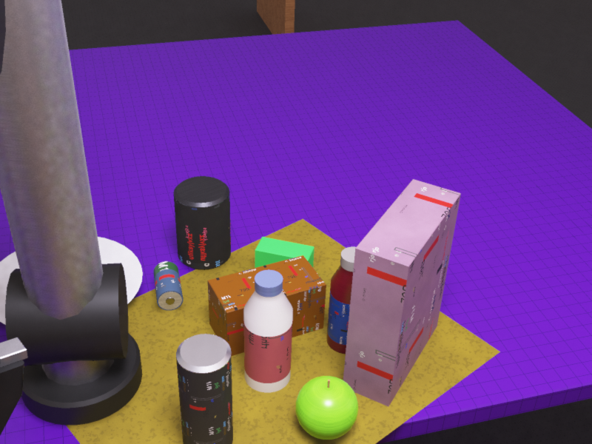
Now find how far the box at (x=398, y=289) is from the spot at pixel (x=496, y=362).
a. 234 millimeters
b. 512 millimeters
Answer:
a
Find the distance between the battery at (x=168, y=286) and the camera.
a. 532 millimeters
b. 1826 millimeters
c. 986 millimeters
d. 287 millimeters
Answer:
c
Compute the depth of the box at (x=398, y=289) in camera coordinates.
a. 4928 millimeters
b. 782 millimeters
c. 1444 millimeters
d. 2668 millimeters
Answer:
b
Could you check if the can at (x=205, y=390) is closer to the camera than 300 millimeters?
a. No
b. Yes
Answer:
a
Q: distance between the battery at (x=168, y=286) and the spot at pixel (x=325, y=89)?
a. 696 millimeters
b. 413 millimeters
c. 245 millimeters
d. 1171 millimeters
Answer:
a
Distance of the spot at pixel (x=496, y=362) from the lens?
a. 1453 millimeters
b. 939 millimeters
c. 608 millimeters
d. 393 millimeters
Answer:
b
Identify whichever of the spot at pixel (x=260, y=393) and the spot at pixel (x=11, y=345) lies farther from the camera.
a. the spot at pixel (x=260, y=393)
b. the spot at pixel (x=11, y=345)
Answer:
a
